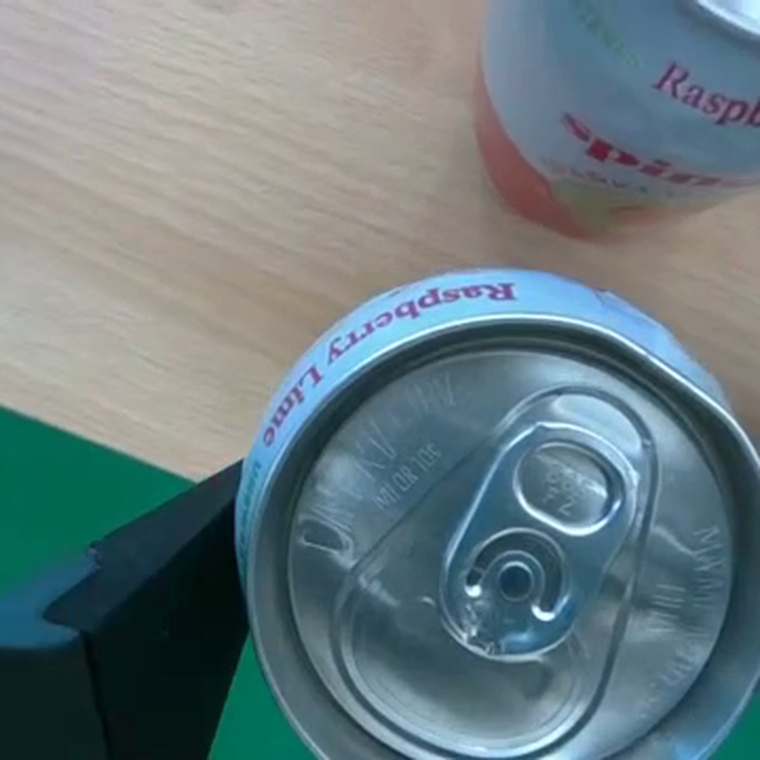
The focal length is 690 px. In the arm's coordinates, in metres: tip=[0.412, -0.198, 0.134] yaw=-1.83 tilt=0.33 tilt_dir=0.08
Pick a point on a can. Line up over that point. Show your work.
Can: at (507, 537)
Where the gripper would land: (505, 499)
Gap right in the picture: about 0.000 m
Gap up in the picture: about 0.003 m
Picture right, in the arm's axes = (cos(yaw), sin(yaw)) = (cos(-1.83), sin(-1.83)) = (-0.256, -0.967)
Picture up, in the arm's axes = (-sin(yaw), cos(yaw)) = (0.967, -0.256)
Move = gap right * picture right + gap up * picture up = 0.000 * (-0.256, -0.967) + 0.003 * (0.967, -0.256) = (0.003, -0.001) m
Goal = tip + move = (0.412, -0.198) + (0.003, -0.001) = (0.415, -0.199) m
Distance to move = sqrt(0.003^2 + (-0.001)^2) = 0.003 m
Already lined up (within 0.02 m)? 0.003 < 0.02, so yes
